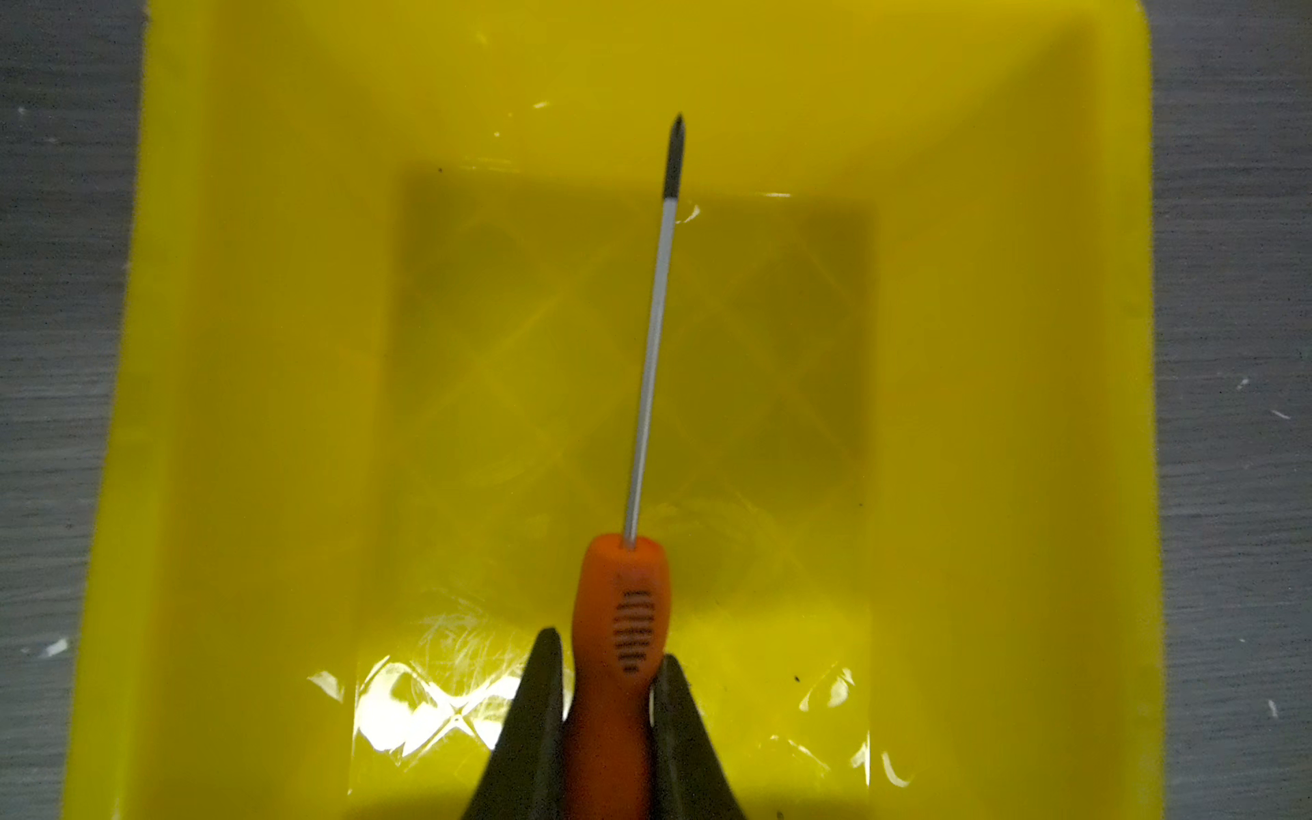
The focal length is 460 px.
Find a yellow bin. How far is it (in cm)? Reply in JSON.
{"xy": [212, 355], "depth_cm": 7.4}
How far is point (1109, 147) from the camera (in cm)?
8.0
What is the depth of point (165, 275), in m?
0.067
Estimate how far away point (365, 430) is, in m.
0.123
